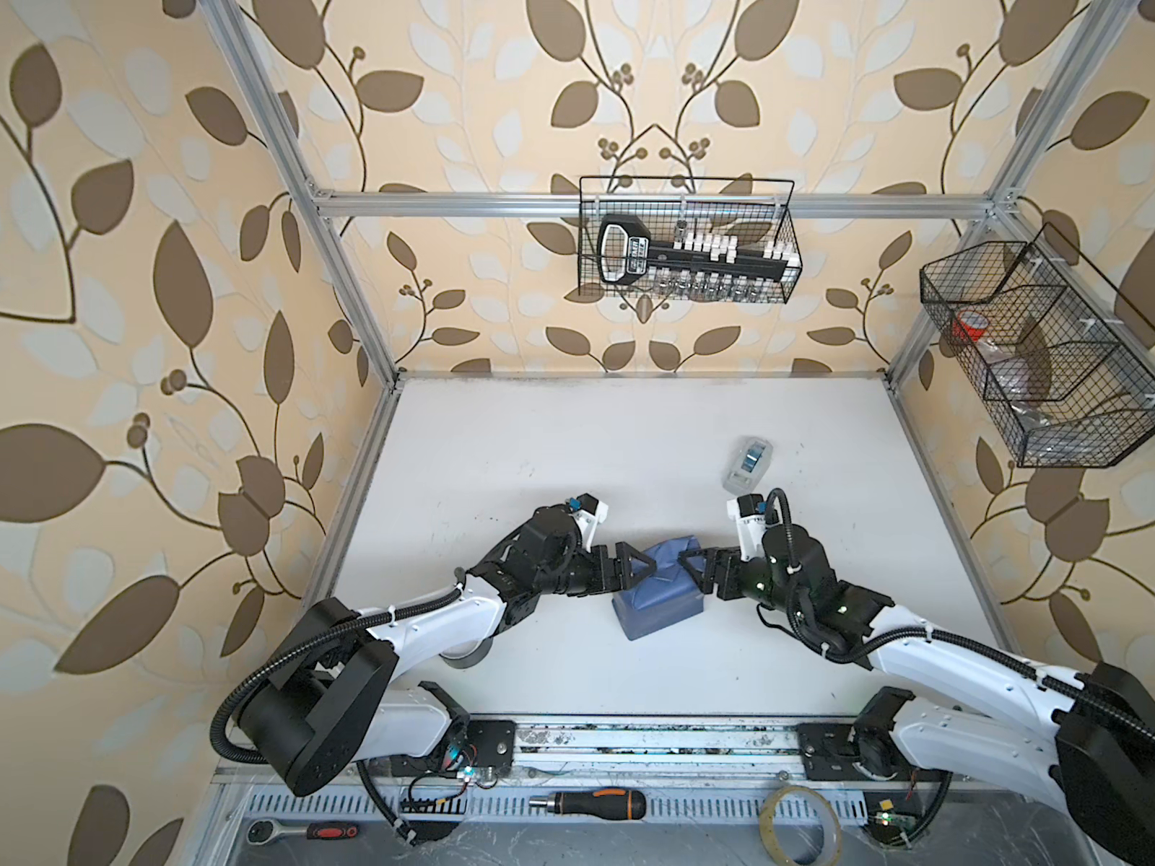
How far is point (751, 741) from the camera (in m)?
0.77
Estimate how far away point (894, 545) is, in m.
0.96
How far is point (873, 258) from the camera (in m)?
1.03
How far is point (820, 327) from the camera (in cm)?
115.0
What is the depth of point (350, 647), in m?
0.48
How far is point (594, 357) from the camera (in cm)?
123.6
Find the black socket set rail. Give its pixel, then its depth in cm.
(692, 261), 85.5 cm
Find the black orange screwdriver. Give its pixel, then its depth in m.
(629, 804), 0.689 m
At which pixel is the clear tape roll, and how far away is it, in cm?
(769, 809), 71.7 cm
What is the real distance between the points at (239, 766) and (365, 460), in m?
0.57
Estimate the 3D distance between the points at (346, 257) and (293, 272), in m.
0.13
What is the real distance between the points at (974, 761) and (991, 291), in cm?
72.2
